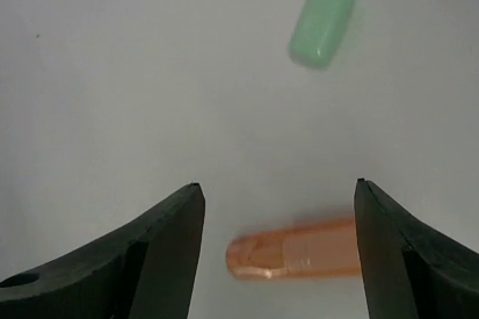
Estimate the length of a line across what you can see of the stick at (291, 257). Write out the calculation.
Physical span: about 2.5 cm
Edge pixels: (288, 227), (294, 278)
Apparent span = sqrt((294 - 288)^2 + (278 - 227)^2) = 51 px
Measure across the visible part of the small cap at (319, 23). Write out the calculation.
Physical span: about 2.5 cm
Edge pixels: (299, 15), (343, 33)
Apparent span = sqrt((343 - 299)^2 + (33 - 15)^2) = 48 px
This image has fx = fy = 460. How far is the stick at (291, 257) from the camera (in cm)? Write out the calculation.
Depth = focal length * physical span / apparent span = 460 * 2.5 / 51 = 22.5 cm
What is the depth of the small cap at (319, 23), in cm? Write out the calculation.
Depth = focal length * physical span / apparent span = 460 * 2.5 / 48 = 24.0 cm
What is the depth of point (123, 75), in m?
0.302
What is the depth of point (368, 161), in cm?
22.5
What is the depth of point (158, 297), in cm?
10.1
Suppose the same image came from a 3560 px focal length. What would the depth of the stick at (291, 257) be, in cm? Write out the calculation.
Depth = focal length * physical span / apparent span = 3560 * 2.5 / 51 = 174.5 cm
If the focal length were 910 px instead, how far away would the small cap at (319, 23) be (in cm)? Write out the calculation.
Depth = focal length * physical span / apparent span = 910 * 2.5 / 48 = 47.4 cm
